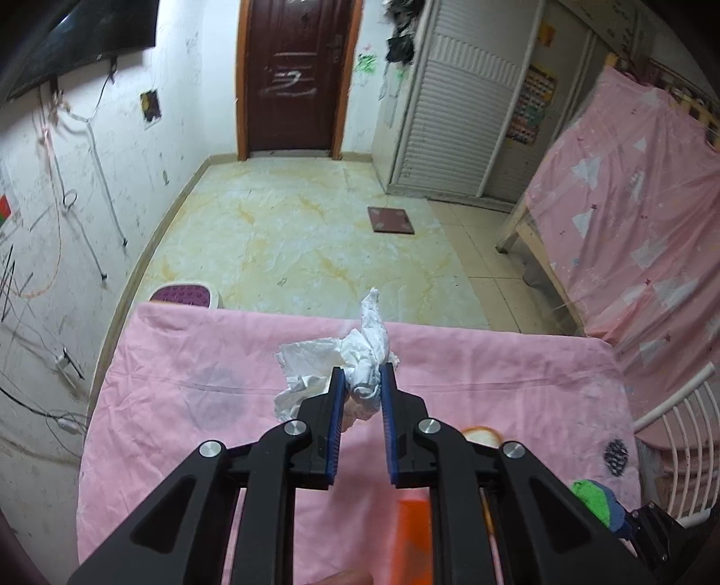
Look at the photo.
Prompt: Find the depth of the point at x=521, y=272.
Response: About 1.57 metres.

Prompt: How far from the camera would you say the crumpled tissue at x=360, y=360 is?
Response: Looks like 0.12 metres.

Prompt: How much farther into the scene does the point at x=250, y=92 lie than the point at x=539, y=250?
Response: 0.26 metres.

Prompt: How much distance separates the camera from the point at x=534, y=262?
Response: Somewhere near 1.48 metres.

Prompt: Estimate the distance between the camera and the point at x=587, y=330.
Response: 0.95 metres.

